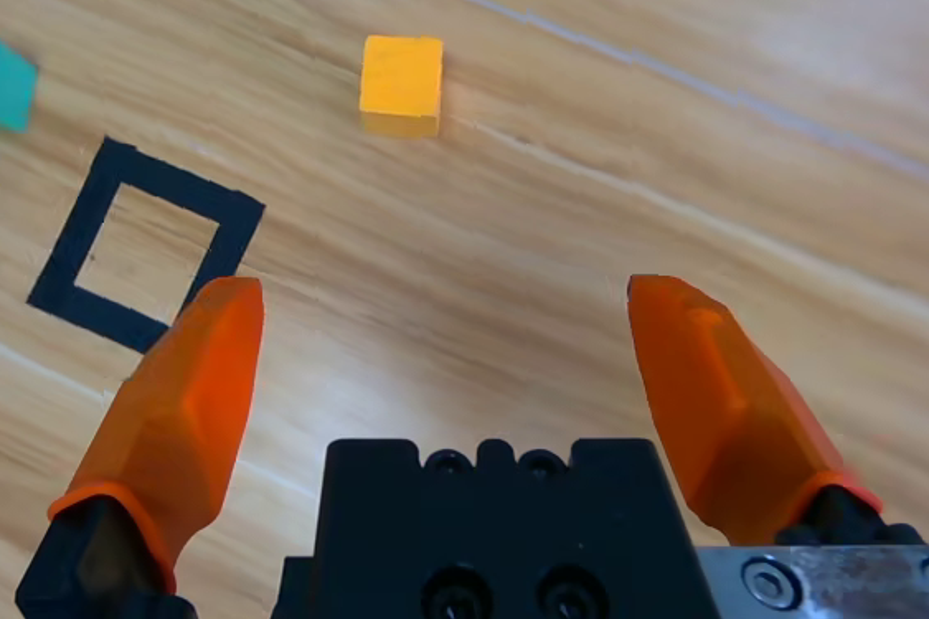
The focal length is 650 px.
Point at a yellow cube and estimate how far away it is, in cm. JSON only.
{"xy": [400, 81], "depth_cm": 32.1}
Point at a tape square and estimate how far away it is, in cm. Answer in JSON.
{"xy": [147, 243], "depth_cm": 35.9}
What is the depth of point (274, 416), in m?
0.346
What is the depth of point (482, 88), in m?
0.359
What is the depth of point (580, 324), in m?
0.344
